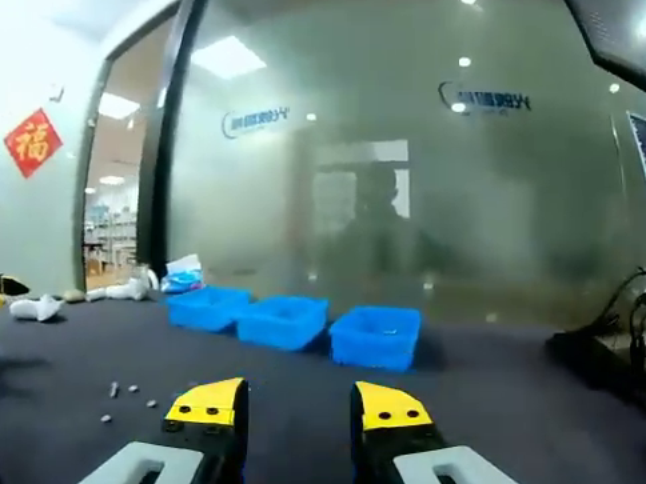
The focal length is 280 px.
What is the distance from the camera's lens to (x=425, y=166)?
1.977ft

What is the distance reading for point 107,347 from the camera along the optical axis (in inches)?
12.62

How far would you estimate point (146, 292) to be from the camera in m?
0.648

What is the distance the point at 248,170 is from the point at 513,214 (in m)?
0.704

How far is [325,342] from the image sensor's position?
458mm

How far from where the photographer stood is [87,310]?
1.536 feet

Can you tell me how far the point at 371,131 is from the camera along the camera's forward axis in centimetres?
64.7

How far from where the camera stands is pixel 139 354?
1.077 feet

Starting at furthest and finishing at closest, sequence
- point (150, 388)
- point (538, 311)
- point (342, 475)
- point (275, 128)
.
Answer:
1. point (275, 128)
2. point (538, 311)
3. point (150, 388)
4. point (342, 475)

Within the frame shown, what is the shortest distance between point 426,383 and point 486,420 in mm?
105

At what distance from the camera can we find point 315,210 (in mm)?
707

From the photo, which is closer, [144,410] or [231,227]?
[144,410]

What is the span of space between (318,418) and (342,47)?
2.761 feet

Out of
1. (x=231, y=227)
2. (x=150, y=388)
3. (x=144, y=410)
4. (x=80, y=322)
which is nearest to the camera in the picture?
(x=144, y=410)

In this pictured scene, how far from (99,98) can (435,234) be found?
6.927 ft

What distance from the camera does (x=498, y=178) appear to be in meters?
0.537

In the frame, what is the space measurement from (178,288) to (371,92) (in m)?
0.761

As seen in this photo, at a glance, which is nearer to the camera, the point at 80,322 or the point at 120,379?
the point at 120,379

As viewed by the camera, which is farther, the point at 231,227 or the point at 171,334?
the point at 231,227

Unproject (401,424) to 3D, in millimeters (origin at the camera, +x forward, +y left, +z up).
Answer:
(72, -25, -56)

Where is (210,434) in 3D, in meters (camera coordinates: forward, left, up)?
(0.063, 0.032, -0.056)

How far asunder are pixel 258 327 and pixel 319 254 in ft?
1.040

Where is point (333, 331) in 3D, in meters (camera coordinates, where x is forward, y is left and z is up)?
(0.373, -0.015, -0.122)
